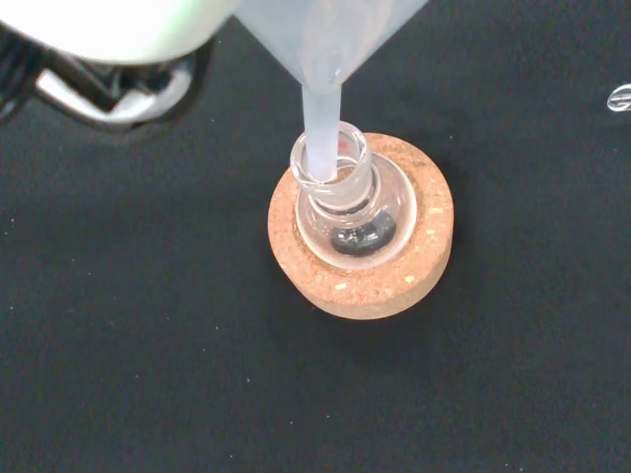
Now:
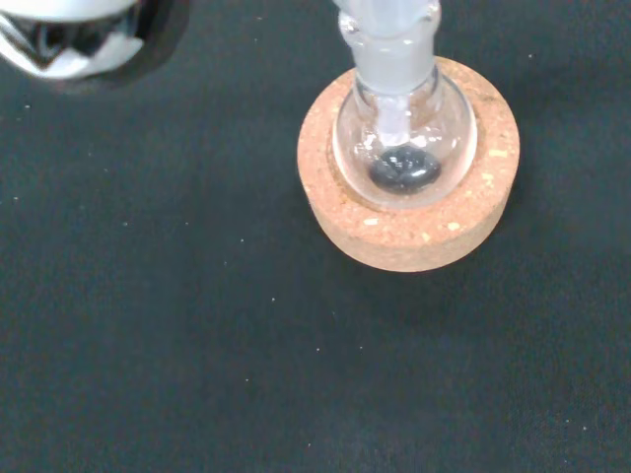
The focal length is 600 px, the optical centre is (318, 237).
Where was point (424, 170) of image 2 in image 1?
[377, 235]
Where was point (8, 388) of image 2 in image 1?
out of view
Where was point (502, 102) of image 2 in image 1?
[432, 166]
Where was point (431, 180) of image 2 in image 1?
[385, 242]
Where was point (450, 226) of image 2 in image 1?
[406, 279]
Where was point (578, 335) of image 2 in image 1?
[528, 354]
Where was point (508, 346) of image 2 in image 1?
[473, 373]
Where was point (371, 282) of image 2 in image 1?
[347, 336]
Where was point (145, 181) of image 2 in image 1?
[130, 278]
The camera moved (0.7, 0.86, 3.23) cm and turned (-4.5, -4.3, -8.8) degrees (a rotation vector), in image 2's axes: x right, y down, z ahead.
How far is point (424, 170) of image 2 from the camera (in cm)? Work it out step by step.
Match in image 1: (377, 235)
Lens distortion: small
Without the rotation = (377, 235) rotated by (4.5, 4.3, 8.8) degrees = (426, 200)
Parallax in y = 200 - 170 = 30 px
Pixels from centre = 200 - 237 = -37 px
Depth = (focal length · move down - pixels from centre · move ahead) / parallax = (600 · 0.86 - (-37) · 3.23) / 30 = (516 - (-119.51)) / 30 = 635.51 / 30 = 21.2 cm
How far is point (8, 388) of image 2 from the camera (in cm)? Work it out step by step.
Match in image 1: out of view, so can't triangulate
Depth by eye ≈ 23.2 cm
